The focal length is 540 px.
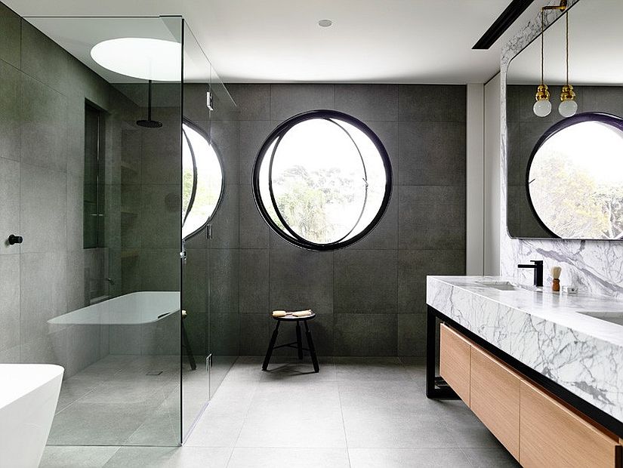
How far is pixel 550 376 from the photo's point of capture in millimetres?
1915

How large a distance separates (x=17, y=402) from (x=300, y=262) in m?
3.02

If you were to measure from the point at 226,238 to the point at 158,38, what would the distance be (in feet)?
6.02

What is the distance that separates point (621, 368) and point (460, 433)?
1.82 meters

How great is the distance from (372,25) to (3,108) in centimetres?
222

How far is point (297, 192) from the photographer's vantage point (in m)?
5.91

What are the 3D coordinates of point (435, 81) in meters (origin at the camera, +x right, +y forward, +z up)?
(1.10, 4.85, 1.36)

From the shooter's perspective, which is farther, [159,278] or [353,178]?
[353,178]

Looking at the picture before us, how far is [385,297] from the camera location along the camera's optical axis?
499cm

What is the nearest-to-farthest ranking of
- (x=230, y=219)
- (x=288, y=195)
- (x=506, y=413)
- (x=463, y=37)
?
(x=506, y=413) → (x=463, y=37) → (x=230, y=219) → (x=288, y=195)

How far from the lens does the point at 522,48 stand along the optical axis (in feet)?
11.3

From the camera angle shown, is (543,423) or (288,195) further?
(288,195)

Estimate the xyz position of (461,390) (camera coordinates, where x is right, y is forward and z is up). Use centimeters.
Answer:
(86, 314, -91)

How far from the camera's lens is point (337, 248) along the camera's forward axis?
497 cm

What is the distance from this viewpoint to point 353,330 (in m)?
4.99

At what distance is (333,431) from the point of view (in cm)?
316

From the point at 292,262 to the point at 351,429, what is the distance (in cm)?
203

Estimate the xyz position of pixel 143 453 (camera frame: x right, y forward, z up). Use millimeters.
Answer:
(-860, 2791, -1125)

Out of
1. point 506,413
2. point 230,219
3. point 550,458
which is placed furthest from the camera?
point 230,219

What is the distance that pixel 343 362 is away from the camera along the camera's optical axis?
4.77 m

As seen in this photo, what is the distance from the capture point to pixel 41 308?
2.79 metres

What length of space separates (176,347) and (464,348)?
159cm

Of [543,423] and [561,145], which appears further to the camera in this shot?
[561,145]
